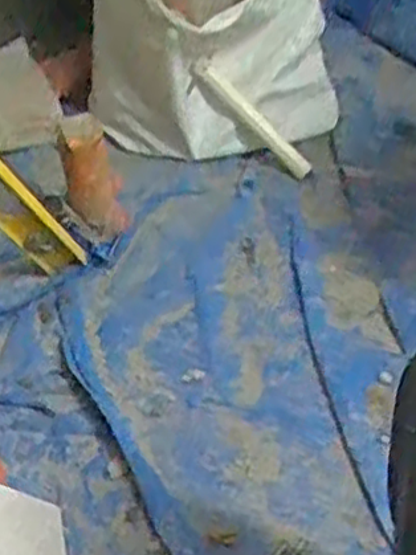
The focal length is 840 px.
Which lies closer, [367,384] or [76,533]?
[76,533]

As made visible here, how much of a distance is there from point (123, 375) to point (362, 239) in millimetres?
385

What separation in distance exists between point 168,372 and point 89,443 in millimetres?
144

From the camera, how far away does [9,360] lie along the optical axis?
1.004 metres

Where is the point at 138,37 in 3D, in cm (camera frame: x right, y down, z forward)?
(-9.7, -32.9, 116.9)

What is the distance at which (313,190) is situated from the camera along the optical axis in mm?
1240

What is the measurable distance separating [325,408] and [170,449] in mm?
187

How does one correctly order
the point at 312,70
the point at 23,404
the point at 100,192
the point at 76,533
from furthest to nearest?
the point at 312,70 > the point at 100,192 > the point at 23,404 > the point at 76,533

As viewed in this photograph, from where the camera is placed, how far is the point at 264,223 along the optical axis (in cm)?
116.9

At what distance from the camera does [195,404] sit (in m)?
0.979

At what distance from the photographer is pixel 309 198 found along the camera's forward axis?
1248mm

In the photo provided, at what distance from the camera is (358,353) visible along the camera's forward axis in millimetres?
1022

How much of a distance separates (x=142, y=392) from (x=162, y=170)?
1.259 ft

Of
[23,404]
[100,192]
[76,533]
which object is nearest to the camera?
[76,533]

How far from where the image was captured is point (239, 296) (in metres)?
1.078

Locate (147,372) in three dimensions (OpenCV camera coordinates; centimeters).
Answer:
(-7.3, 11.6, 100.8)

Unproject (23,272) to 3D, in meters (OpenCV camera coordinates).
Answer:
(-0.243, -0.007, 1.089)

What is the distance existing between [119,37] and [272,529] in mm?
715

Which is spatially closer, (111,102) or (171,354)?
(171,354)

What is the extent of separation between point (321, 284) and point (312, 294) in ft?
0.069

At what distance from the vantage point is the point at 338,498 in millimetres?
897

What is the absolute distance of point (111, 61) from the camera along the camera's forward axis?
1245mm

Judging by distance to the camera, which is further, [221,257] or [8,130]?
[8,130]
